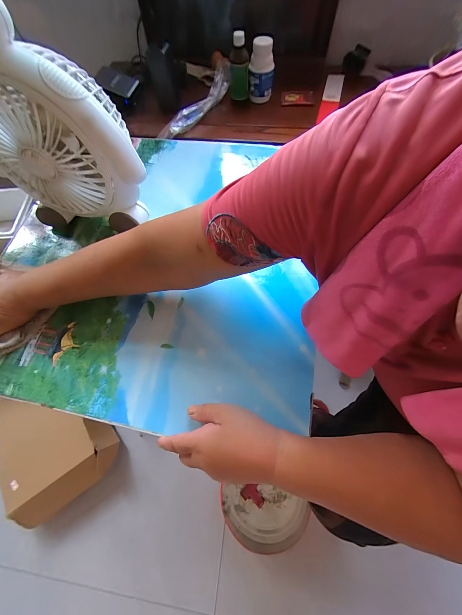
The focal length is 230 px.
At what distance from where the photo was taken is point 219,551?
26.06 inches

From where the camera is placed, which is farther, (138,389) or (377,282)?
(138,389)

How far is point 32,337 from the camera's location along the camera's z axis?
384 millimetres

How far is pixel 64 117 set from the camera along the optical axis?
30.5 cm

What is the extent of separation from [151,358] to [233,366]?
0.414ft

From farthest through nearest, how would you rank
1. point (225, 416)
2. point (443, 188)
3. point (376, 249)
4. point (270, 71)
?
1. point (270, 71)
2. point (225, 416)
3. point (376, 249)
4. point (443, 188)

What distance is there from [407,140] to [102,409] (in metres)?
0.432

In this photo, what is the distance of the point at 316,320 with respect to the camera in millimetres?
256

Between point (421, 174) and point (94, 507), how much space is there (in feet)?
3.105

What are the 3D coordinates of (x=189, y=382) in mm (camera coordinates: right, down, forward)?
(-61, 110, 343)

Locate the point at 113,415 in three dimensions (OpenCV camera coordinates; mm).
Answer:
(-166, 153, 330)

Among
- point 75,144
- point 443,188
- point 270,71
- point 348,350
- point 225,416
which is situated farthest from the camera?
point 270,71

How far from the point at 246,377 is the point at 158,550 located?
26.65 inches

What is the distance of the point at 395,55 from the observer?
0.657m

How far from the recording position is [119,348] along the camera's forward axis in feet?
1.205

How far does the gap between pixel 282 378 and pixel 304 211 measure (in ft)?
0.759

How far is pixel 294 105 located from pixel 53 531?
1.337 meters

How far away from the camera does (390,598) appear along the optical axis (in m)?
0.621

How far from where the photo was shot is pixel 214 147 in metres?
0.524

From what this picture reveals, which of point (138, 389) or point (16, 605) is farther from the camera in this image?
point (16, 605)

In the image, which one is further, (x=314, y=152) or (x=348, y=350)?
(x=348, y=350)

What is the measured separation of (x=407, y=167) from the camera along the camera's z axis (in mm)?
146

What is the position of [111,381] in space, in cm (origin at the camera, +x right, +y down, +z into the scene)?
(-18.0, 11.1, 35.1)
